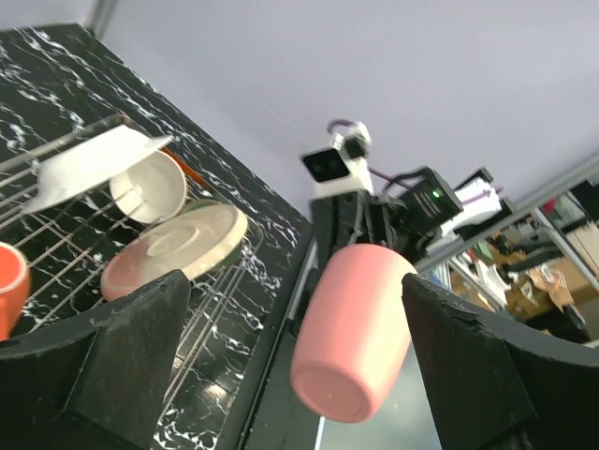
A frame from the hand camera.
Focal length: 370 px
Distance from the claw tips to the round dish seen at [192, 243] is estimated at 13.4 in.
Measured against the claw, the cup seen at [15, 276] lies left.
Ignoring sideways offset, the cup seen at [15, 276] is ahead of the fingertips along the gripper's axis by 4.0 in.
